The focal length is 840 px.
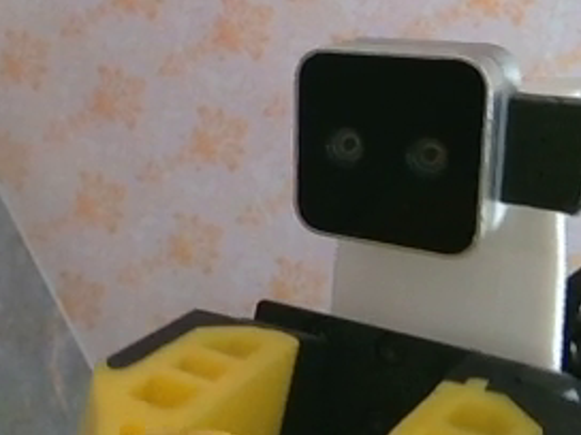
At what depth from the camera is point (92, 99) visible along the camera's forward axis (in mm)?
706

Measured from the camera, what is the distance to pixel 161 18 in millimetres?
683

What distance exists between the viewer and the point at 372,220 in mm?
181

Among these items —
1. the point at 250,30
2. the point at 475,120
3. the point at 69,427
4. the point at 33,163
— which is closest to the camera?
the point at 475,120

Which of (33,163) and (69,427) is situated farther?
(33,163)

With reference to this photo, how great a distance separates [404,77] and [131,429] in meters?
0.088

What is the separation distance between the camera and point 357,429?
0.588ft

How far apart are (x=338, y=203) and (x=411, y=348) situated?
33 millimetres

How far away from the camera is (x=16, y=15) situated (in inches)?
27.72

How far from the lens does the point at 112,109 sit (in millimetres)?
705

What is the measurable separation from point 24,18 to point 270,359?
62.1 cm

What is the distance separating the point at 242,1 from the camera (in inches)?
26.35

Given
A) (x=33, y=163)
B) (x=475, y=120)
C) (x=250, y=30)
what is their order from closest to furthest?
(x=475, y=120)
(x=250, y=30)
(x=33, y=163)

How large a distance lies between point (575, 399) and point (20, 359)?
1.625 ft

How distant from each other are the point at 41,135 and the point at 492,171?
0.612 meters

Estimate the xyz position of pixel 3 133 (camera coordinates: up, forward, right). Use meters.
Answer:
(0.075, 0.726, -0.258)

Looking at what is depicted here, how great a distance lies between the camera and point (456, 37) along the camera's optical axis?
65.0 centimetres

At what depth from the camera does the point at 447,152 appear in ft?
0.560

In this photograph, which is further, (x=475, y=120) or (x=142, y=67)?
(x=142, y=67)

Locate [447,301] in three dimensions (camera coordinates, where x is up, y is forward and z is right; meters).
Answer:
(-0.017, 0.181, 0.032)

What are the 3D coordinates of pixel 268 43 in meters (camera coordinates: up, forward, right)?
(0.140, 0.673, -0.019)

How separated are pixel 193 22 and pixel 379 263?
1.739ft
